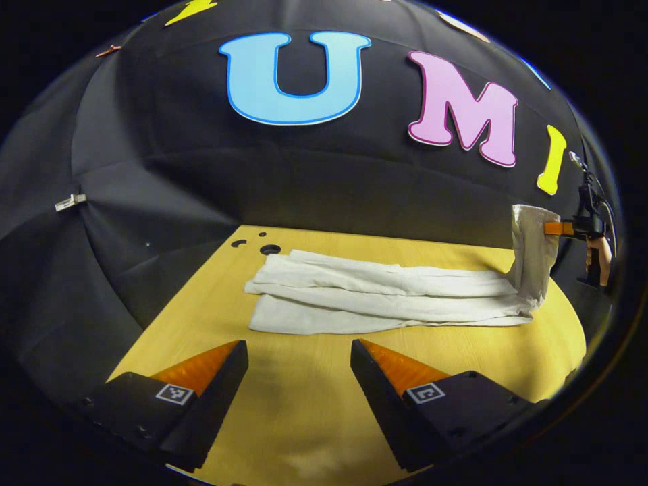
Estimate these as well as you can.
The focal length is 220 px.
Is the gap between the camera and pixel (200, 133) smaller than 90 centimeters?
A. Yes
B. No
A

